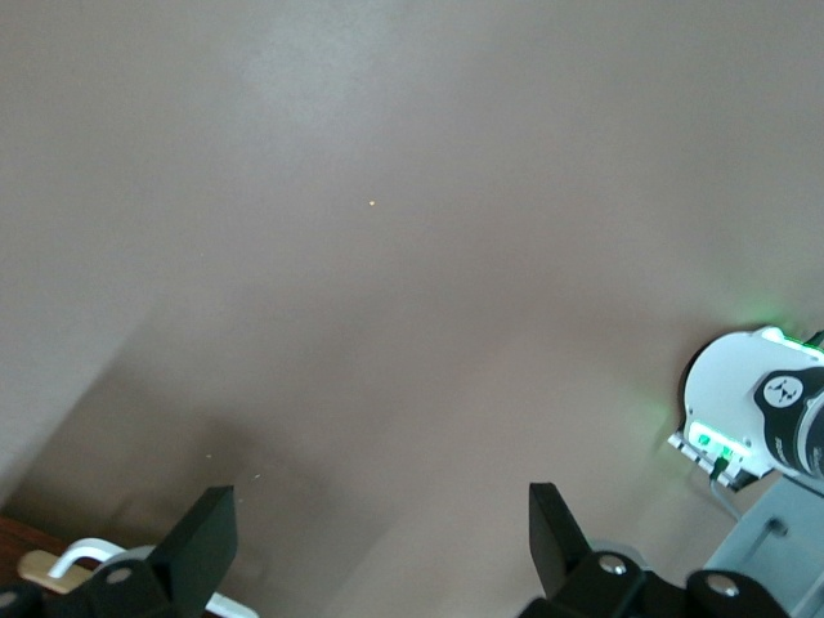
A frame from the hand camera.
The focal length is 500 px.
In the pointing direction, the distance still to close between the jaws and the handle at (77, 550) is 18.8 centimeters.
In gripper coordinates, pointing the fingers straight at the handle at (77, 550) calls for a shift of 23.7 centimeters to the left and 14.0 centimeters down.
